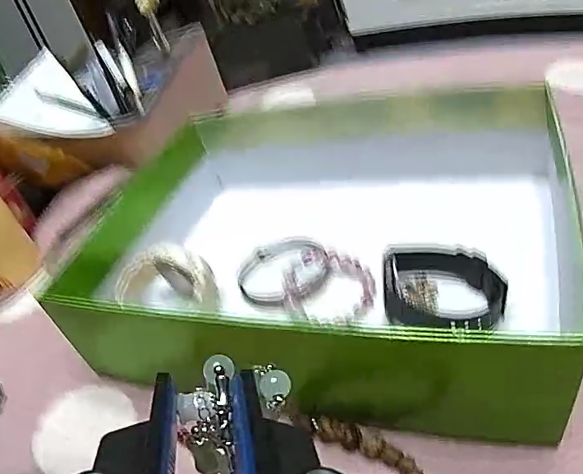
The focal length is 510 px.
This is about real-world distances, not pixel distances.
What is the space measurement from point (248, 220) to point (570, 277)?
0.805ft

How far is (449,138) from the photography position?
33.4 cm

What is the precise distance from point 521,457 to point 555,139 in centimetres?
17.2

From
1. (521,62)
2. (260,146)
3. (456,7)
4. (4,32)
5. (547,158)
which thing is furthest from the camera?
(4,32)

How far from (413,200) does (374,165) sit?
0.041 metres

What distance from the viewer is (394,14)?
1711 mm

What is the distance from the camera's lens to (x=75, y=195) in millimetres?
483

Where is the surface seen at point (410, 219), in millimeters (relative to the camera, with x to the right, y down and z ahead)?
(80, -12, 336)

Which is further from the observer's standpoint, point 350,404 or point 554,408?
point 350,404

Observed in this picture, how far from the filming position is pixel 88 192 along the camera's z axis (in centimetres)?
47.7

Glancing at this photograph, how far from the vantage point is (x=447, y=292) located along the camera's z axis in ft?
0.904

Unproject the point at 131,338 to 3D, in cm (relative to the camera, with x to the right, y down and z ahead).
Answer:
(-8.0, 5.1, 24.3)

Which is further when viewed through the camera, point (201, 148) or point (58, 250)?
point (58, 250)

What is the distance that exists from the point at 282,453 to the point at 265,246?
27.1 centimetres

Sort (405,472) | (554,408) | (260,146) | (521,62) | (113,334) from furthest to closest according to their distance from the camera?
(521,62)
(260,146)
(113,334)
(405,472)
(554,408)

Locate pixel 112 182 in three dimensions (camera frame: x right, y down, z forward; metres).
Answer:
(-0.181, -0.057, 0.491)

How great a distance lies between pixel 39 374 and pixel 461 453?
27.7 cm

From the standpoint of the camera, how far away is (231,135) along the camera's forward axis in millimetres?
393

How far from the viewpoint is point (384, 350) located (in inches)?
7.09

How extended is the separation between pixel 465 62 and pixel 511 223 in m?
0.281

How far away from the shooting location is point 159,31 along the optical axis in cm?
50.5

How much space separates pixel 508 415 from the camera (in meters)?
0.182

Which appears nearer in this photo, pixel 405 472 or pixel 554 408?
pixel 554 408
